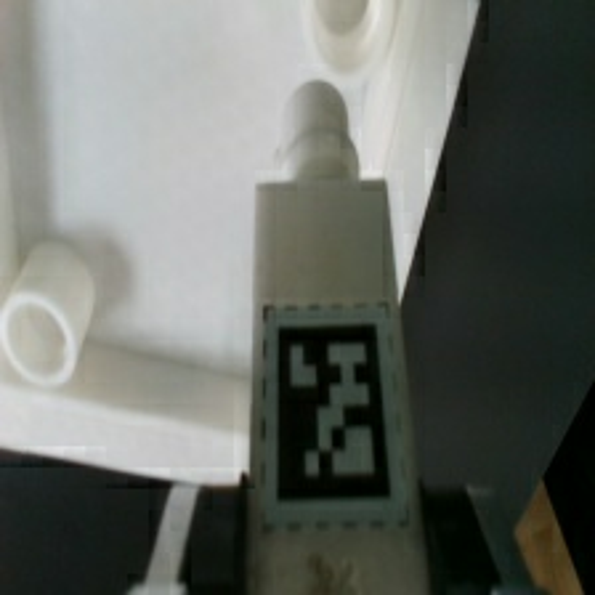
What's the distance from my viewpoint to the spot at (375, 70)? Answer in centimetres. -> The camera is 17.2 cm from the spot at (375, 70).
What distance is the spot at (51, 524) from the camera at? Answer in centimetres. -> Estimated at 26.7 cm.
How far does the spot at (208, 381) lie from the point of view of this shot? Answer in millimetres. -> Roughly 232 mm from the viewpoint.
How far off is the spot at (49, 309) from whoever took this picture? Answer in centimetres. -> The depth is 18.7 cm.
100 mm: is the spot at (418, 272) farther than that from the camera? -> yep
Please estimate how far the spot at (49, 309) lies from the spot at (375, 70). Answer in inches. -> Roughly 6.1 in in a straight line.
